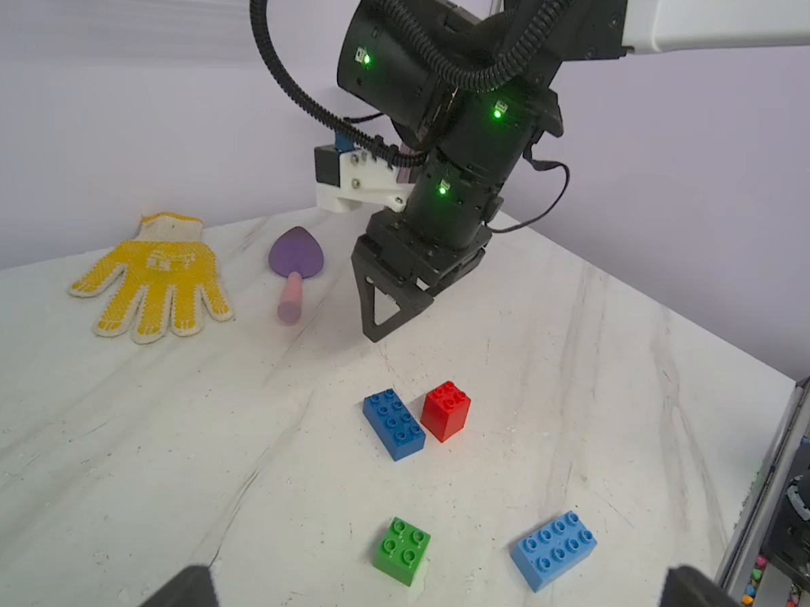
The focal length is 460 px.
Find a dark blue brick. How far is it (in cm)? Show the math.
Pixel: (398, 431)
Opposite edges: (375, 394), (413, 453)
Size in pixels = √((413 − 375)² + (453 − 394)²) = 70 px
Physical size ≈ 6.6 cm
Distance = focal length × physical size / size in pixels = 460 × 6.6 / 70 = 43.4 cm
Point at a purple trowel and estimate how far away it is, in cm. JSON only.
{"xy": [295, 260], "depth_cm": 61.7}
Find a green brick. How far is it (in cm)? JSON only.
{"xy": [403, 547], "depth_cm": 34.0}
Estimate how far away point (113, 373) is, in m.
0.43
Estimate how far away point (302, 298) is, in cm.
55.0
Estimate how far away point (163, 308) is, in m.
0.49
